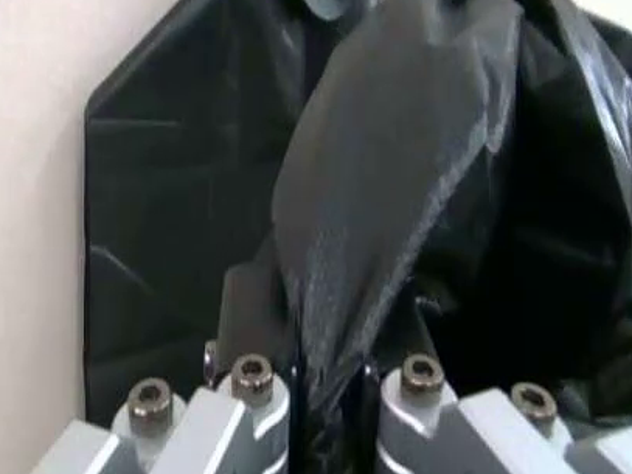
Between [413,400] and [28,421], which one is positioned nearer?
[413,400]

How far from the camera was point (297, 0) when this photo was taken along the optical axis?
0.35 m

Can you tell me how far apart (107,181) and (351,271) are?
0.24 m

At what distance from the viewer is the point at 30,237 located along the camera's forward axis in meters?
0.30

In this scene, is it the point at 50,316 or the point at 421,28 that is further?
the point at 50,316

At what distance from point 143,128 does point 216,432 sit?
0.26m

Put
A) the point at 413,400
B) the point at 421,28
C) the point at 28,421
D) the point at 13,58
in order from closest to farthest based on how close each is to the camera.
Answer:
the point at 413,400 → the point at 421,28 → the point at 13,58 → the point at 28,421

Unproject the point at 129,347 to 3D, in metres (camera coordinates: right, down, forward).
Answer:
(-0.128, 0.057, 0.334)

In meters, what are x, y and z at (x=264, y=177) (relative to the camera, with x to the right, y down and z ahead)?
(-0.038, -0.032, 0.372)

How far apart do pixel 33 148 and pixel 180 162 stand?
0.09 m

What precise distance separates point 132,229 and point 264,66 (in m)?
0.12

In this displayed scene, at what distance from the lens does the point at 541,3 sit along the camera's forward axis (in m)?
0.14

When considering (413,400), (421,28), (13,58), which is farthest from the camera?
(13,58)

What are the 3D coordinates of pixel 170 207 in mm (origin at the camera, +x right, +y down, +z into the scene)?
(-98, -15, 330)

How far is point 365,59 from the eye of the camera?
12.0 cm

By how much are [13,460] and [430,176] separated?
346 millimetres

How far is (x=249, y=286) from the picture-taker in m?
0.11

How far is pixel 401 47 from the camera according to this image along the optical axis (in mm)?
118

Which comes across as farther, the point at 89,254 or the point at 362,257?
the point at 89,254

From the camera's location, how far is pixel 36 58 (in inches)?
10.87

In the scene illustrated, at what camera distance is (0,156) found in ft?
0.91

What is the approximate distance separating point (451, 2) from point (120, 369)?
0.28 metres

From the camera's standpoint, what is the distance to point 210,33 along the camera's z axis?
1.054 feet
